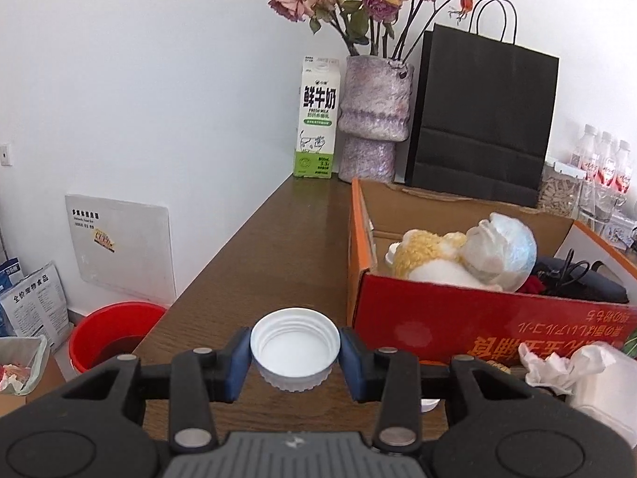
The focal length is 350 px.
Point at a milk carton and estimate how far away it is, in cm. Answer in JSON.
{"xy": [321, 74], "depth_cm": 57.7}
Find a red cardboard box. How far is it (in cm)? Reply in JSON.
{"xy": [428, 319], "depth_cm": 20.7}
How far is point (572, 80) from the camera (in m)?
0.516
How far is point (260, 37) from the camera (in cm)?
65.2
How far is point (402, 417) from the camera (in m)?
0.066
